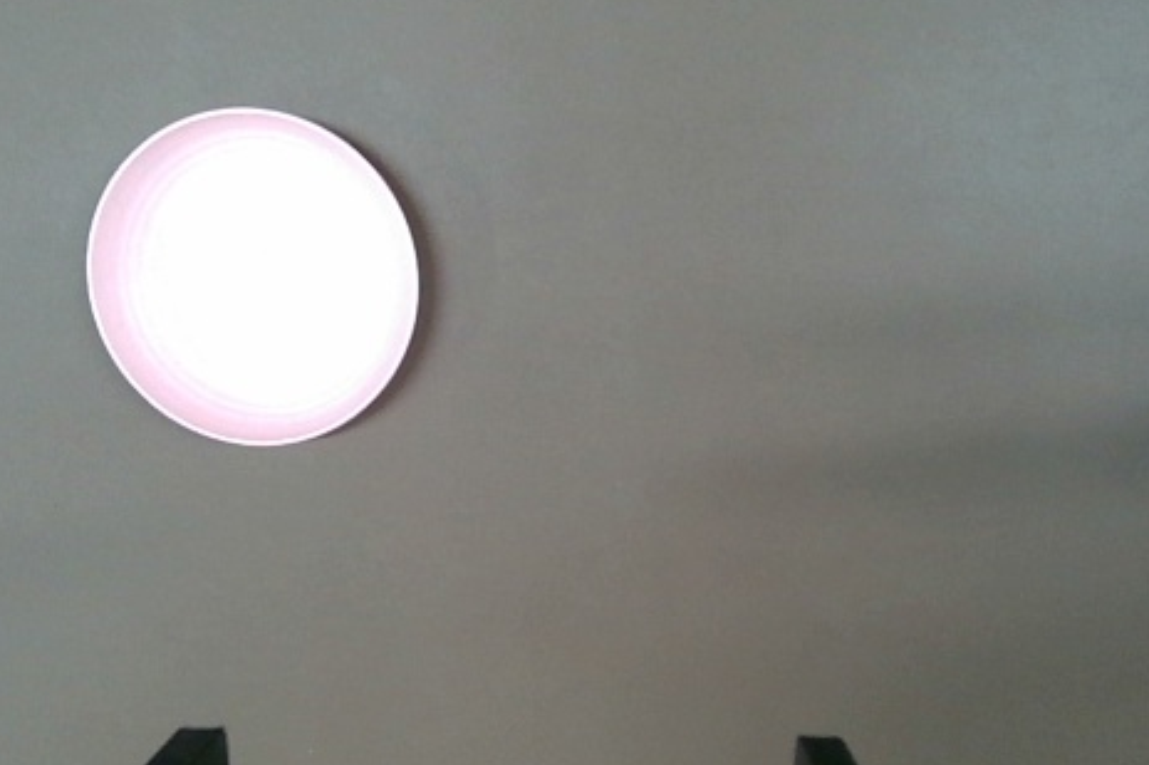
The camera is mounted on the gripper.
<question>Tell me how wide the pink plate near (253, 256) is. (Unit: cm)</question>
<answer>19.5 centimetres.</answer>
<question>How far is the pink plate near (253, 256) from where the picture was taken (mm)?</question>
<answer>578 millimetres.</answer>
